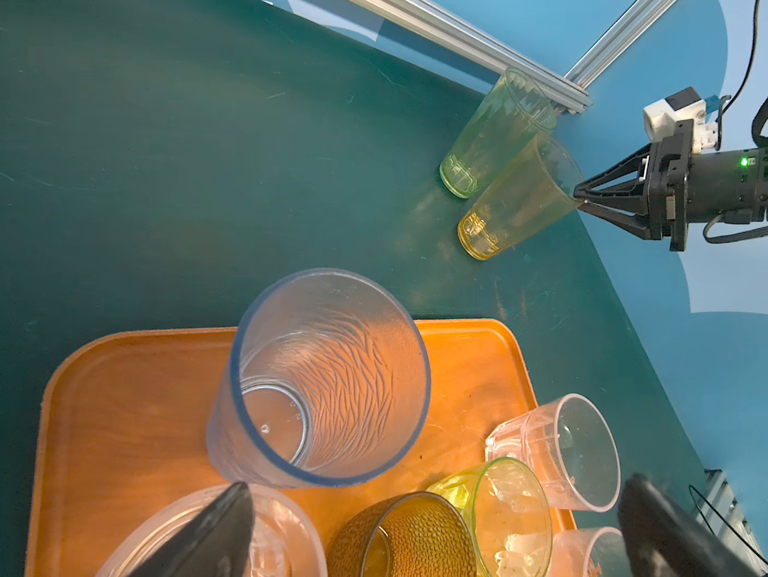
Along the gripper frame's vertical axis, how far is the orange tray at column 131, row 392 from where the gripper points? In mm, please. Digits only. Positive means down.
56

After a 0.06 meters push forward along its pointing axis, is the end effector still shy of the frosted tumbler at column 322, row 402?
Yes

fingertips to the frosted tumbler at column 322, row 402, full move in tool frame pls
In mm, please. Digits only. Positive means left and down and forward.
73, 86, 125

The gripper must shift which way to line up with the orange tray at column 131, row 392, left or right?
left

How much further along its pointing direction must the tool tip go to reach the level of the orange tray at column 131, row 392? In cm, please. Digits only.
10.1

